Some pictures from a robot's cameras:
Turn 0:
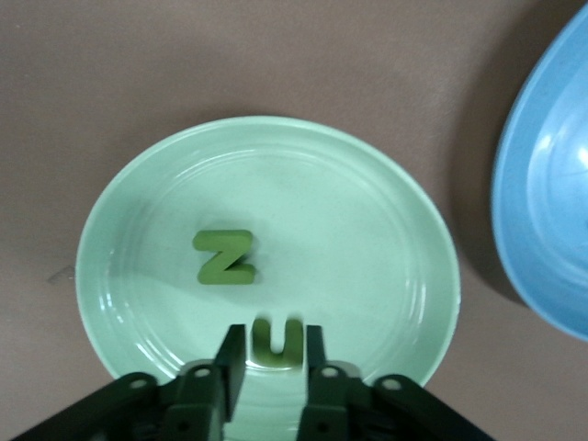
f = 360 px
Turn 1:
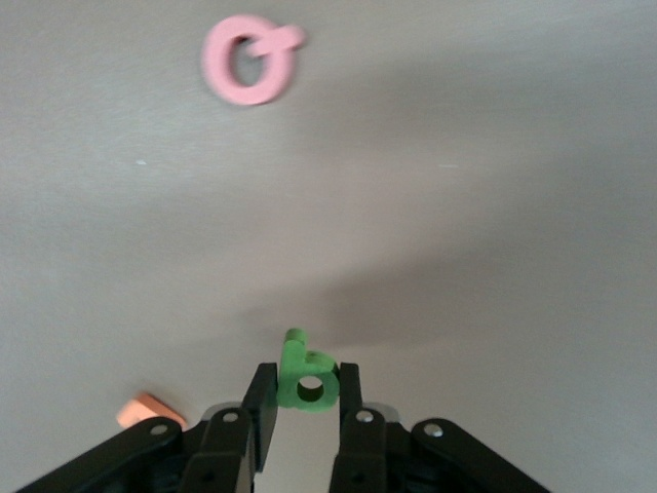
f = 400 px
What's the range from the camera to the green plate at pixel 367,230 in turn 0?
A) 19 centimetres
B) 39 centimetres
A
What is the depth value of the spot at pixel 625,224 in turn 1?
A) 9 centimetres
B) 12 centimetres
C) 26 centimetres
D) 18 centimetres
D
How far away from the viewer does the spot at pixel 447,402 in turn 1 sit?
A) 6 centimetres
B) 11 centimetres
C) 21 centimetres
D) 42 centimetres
C
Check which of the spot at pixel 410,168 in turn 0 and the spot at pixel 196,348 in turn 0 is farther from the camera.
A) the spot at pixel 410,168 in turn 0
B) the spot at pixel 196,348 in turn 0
B
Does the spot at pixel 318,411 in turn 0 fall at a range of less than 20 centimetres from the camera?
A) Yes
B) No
A
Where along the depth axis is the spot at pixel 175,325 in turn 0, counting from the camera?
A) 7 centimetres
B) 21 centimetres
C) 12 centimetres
B
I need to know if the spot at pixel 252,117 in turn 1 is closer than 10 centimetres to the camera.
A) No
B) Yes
A
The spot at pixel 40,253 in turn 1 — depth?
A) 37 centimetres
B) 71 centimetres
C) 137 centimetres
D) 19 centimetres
D
